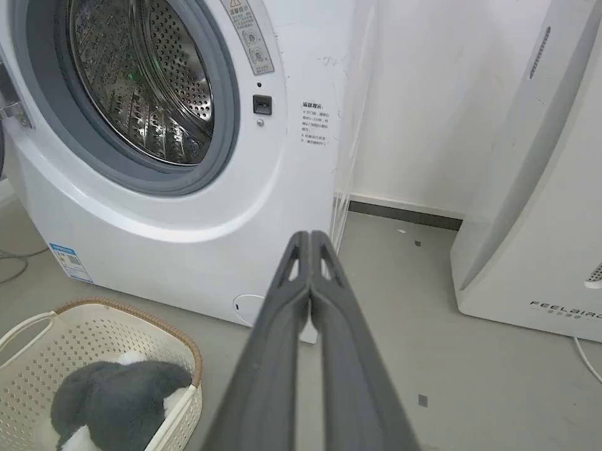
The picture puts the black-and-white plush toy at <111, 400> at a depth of forty-three centimetres.
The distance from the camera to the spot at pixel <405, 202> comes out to ninety-six centimetres.
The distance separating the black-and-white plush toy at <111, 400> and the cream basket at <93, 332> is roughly nineteen centimetres.
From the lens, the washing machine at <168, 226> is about fifty-five centimetres away.
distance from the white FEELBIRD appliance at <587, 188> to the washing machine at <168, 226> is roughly sixty-eight centimetres
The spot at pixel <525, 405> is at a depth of fifty-six centimetres.
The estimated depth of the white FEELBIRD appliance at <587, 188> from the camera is forty-five centimetres.
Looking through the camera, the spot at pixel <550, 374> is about sixty-one centimetres away.
